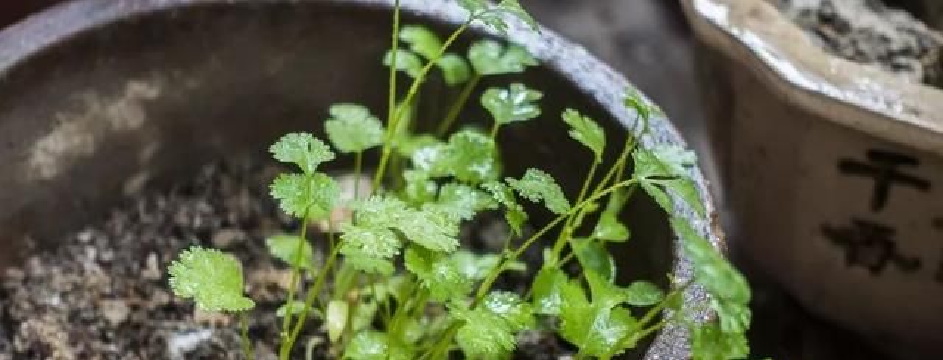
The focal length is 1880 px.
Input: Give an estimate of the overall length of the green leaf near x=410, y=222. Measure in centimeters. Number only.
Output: 2.3
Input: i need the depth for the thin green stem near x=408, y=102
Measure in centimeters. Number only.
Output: 43.8
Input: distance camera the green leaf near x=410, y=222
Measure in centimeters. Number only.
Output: 40.0
